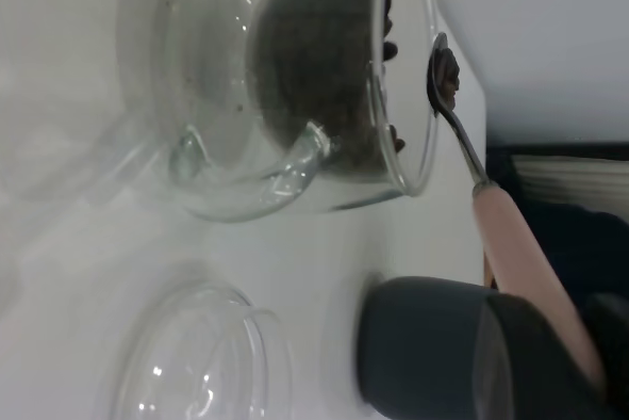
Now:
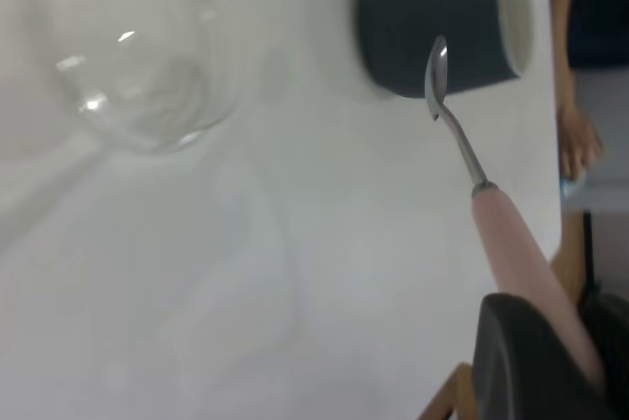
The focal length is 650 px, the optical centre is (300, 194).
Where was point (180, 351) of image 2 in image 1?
out of view
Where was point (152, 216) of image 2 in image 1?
out of view
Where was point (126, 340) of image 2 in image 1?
out of view
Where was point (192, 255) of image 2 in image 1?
out of view
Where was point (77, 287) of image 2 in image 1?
out of view
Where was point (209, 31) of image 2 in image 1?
[242, 378]
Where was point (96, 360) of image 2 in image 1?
out of view
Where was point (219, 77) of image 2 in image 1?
out of view
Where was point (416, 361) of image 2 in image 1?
out of view
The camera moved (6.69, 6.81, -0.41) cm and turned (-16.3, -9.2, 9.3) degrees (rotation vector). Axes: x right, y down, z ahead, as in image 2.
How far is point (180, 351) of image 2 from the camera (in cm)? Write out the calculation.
Same point in image 1: out of view, so can't triangulate
Depth by eye ≈ 27.2 cm
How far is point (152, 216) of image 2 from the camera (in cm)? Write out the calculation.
Same point in image 1: out of view, so can't triangulate
Depth by eye ≈ 25.9 cm
